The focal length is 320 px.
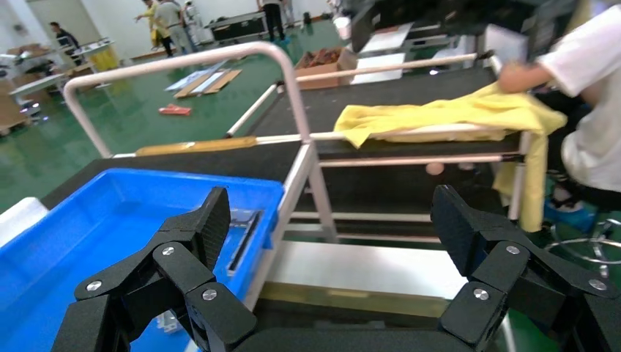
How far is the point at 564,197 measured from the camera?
1.320 meters

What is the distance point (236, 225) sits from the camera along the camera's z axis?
0.548m

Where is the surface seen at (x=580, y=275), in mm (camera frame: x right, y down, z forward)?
(81, 29, 95)

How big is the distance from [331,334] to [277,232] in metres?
0.497

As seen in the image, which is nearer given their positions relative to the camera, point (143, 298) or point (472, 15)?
point (143, 298)

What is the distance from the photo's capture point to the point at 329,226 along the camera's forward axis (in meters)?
0.944

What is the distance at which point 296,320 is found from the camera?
0.630 m

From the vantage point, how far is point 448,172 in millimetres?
1523

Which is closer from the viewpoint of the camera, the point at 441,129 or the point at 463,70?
the point at 441,129

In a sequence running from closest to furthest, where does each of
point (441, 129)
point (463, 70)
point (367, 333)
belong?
point (367, 333) < point (441, 129) < point (463, 70)

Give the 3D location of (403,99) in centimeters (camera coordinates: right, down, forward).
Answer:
(41.3, -35.9, 141.8)

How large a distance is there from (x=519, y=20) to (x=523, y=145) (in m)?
0.942

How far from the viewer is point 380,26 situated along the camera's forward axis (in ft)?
0.808

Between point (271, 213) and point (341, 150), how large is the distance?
0.739 m

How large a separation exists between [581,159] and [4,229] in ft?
5.371

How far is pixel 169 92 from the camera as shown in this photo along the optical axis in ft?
17.686

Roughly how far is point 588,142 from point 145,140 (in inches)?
165.06

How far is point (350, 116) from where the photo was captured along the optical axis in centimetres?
121.5

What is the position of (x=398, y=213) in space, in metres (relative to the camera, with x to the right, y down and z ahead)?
(0.374, 0.143, 1.373)

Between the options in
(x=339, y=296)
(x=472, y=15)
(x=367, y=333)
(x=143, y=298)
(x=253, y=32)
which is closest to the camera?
(x=367, y=333)

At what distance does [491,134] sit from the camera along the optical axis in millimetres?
1054

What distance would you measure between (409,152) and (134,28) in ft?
23.721

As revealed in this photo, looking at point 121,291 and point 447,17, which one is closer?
point 121,291
